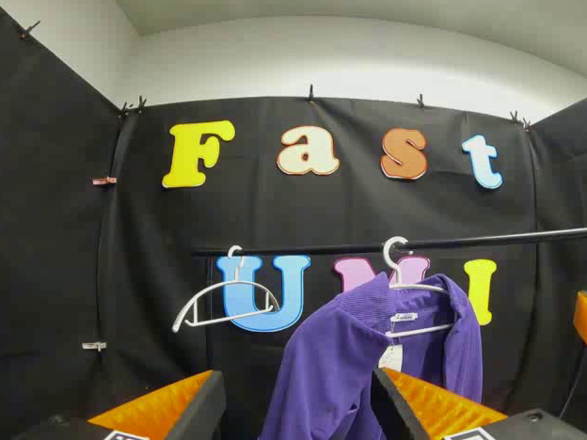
Q: quick q: the rail at pixel [409, 244] under 40 cm from the cam?
A: no
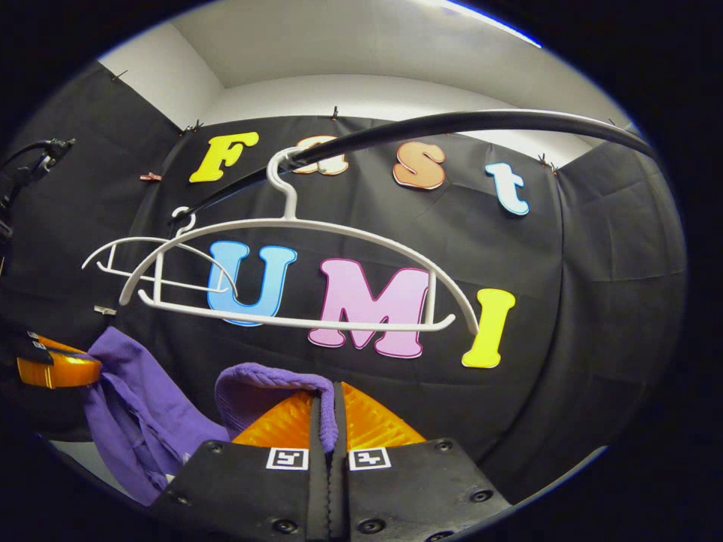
Q: quick q: the rail at pixel [463, 125] under 6.1 cm from the cam?
A: no
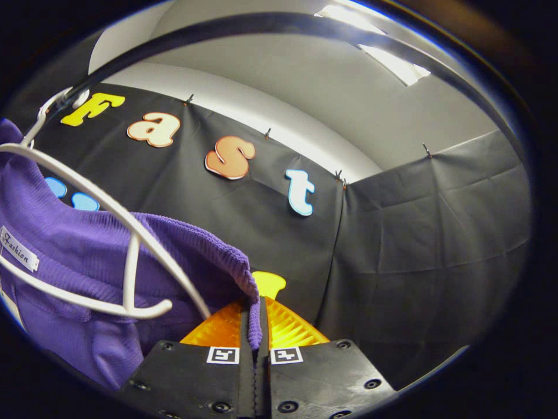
Q: quick q: the point at [390, 223] under 67 cm from the cam?
A: no
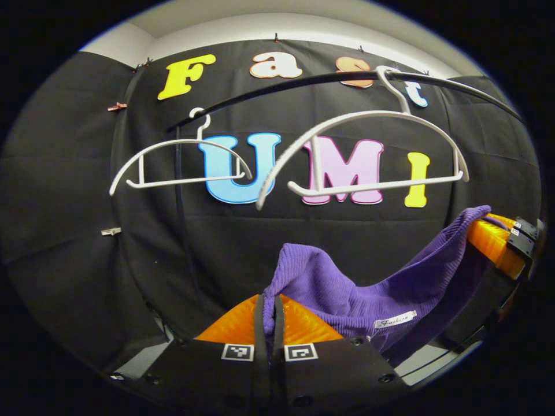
Q: quick q: the point at [345, 309] under 9.2 cm from the cam?
A: no
